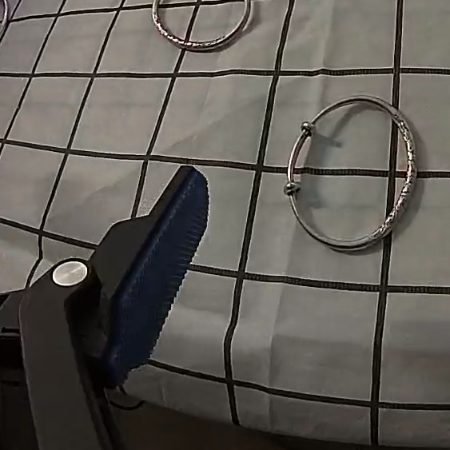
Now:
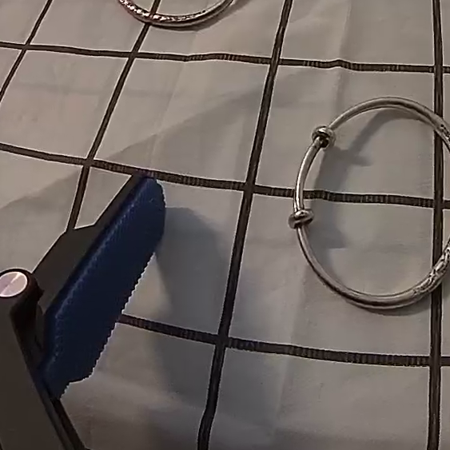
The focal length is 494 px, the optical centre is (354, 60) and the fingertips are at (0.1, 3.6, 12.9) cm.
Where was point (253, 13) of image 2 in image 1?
[260, 35]
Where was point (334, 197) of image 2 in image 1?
[317, 172]
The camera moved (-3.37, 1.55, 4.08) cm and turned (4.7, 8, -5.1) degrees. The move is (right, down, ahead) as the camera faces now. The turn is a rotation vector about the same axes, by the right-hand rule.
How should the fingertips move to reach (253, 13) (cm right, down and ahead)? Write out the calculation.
Match in image 1: (260, 35)
Lens distortion: small
Without the rotation = (260, 35) rotated by (-4.7, -8, 5.1) degrees = (187, 64)
Parallax in x = 187 - 253 = -66 px
Pixels from centre = 187 - 354 = -167 px
Depth = (focal length * move right - pixels from centre * move ahead) / parallax = (494 * (-3.37) - (-167) * 4.08) / (-66) = (-1664.78 - (-681.36)) / (-66) = -983.42 / (-66) = 14.9 cm
Right of the camera = (x - centre x) * depth / focal length = (253 - 354) * 14.9 / 494 = -3.0 cm
Down from the camera = (y - centre y) * depth / focal length = (13 - 60) * 14.9 / 494 = -1.4 cm
Offset = (right, down, depth) - fingertips = (-3.0, -1.4, 14.9) - (0.1, 3.6, 12.9) = (-3.1, -5.0, 2.0) cm
Is that point where the fingertips would close? no
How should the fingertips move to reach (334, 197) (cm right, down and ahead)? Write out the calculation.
Match in image 1: (317, 172)
Lens distortion: small
Without the rotation = (317, 172) rotated by (-4.7, -8, 5.1) degrees = (233, 211)
Parallax in x = 233 - 334 = -101 px
Pixels from centre = 233 - 354 = -121 px
Depth = (focal length * move right - pixels from centre * move ahead) / parallax = (494 * (-3.37) - (-121) * 4.08) / (-101) = (-1664.78 - (-493.68)) / (-101) = -1171.1 / (-101) = 11.6 cm
Right of the camera = (x - centre x) * depth / focal length = (334 - 354) * 11.6 / 494 = -0.5 cm
Down from the camera = (y - centre y) * depth / focal length = (197 - 60) * 11.6 / 494 = 3.2 cm
Offset = (right, down, depth) - fingertips = (-0.5, 3.2, 11.6) - (0.1, 3.6, 12.9) = (-0.6, -0.4, -1.3) cm
Is that point where the fingertips would close? yes
